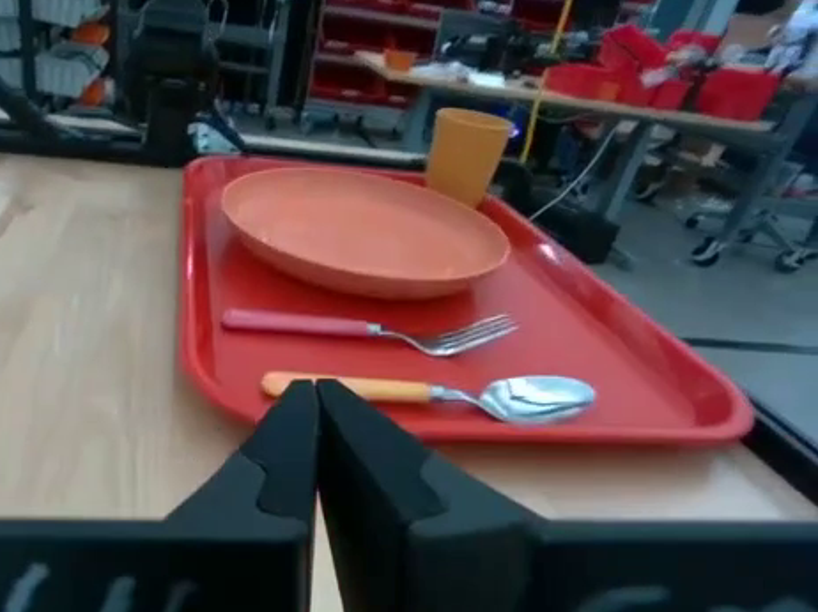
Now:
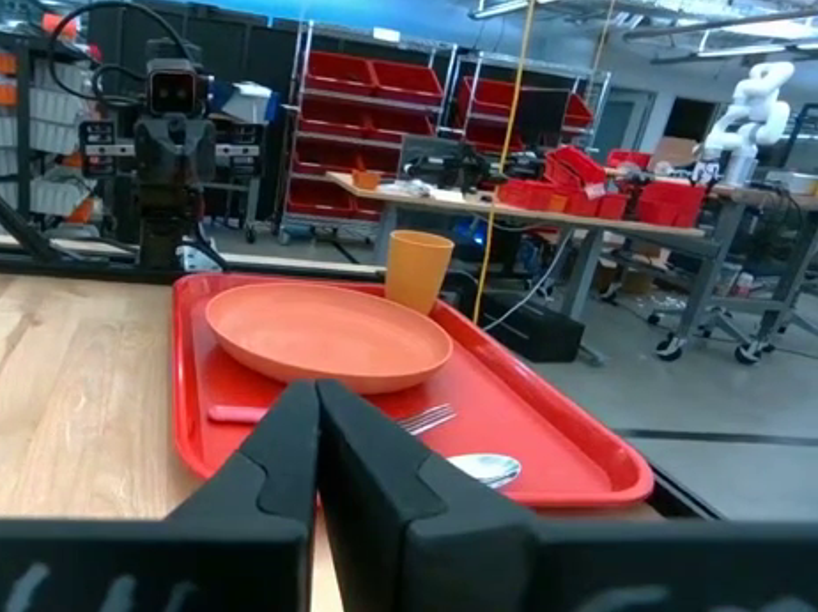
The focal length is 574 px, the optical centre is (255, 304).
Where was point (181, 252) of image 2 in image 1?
[194, 130]
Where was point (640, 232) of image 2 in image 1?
[695, 126]
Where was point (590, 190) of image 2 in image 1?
[647, 76]
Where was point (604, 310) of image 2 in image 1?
[639, 211]
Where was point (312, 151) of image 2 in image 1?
[340, 28]
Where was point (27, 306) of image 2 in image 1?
[17, 190]
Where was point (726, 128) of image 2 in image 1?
[814, 5]
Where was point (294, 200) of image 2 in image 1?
[318, 84]
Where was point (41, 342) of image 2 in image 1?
[31, 231]
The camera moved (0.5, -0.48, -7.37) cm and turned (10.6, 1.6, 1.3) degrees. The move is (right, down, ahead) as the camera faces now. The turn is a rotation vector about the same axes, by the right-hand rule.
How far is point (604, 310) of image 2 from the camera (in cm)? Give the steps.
Match in image 1: (639, 211)
Lens distortion: small
Corrected for the turn = (639, 211) rotated by (-10.6, -1.6, -1.3) degrees = (610, 310)
Parallax in x = 610 - 604 = 6 px, too small to triangulate
Estimated depth ~ 398.0 cm
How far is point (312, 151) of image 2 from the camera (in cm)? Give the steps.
Match in image 1: (340, 28)
Lens distortion: small
Corrected for the turn = (340, 28) rotated by (-10.6, -1.6, -1.3) degrees = (314, 149)
Parallax in x = 314 - 312 = 2 px, too small to triangulate
Estimated depth ~ 434.0 cm
